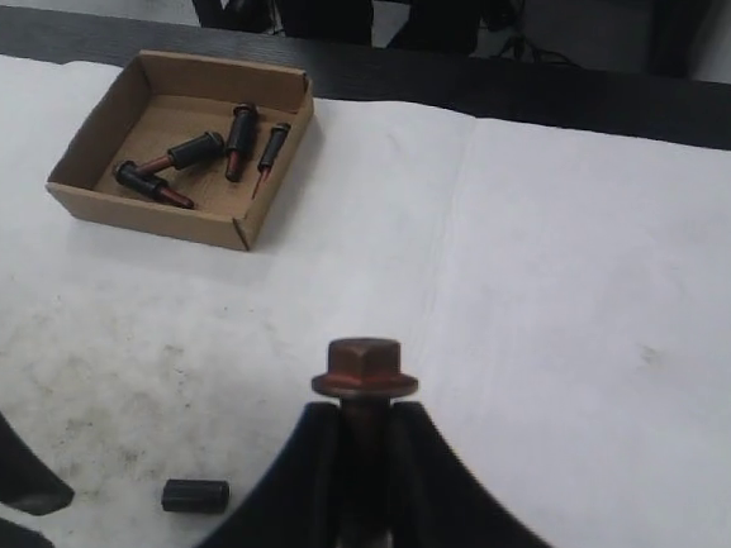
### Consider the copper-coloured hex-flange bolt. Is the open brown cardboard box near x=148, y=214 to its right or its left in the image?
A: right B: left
B

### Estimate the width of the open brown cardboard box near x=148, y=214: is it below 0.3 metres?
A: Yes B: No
A

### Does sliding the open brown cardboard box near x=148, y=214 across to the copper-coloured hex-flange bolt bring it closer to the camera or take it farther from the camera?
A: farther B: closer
B

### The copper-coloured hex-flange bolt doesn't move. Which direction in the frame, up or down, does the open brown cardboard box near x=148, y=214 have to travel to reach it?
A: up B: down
B

